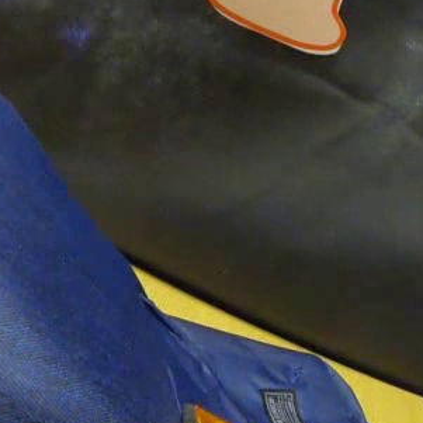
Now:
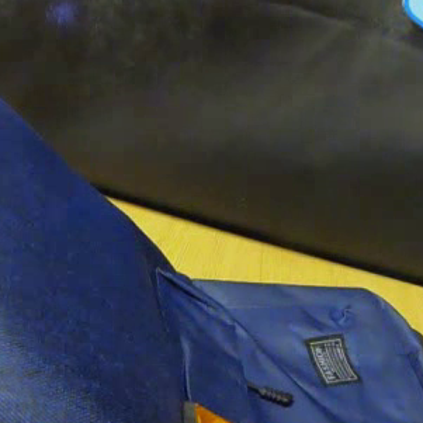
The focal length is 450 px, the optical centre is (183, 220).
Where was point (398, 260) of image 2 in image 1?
[367, 354]
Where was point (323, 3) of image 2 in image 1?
[355, 83]
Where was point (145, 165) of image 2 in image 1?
[133, 216]
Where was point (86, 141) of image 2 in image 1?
[74, 177]
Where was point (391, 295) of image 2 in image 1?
[347, 376]
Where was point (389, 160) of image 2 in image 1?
[381, 255]
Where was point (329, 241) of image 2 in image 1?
[304, 326]
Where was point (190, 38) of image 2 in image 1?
[209, 93]
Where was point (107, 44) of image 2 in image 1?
[122, 81]
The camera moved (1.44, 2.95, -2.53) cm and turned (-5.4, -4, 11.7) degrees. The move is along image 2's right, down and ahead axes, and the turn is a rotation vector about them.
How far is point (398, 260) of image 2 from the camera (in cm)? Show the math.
In image 1: (367, 354)
Lens distortion: too large to triangulate
Depth by eye ≈ 52.2 cm
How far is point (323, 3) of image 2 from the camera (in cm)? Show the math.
In image 1: (355, 83)
Lens distortion: too large to triangulate
Depth by eye ≈ 39.7 cm
